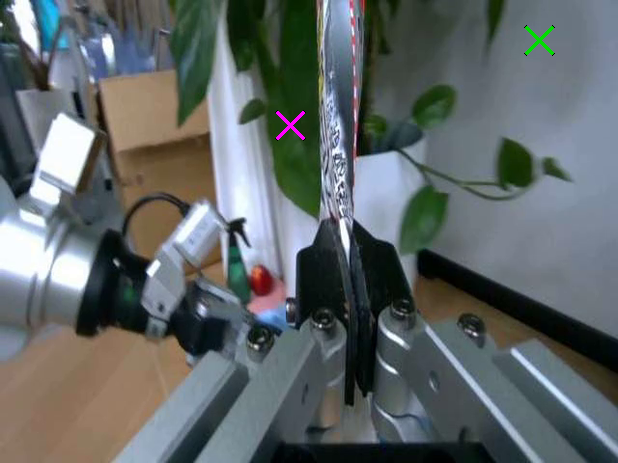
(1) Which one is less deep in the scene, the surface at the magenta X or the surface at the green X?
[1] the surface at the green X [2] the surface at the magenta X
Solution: 2
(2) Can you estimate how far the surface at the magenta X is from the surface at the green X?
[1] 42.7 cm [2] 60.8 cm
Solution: 2
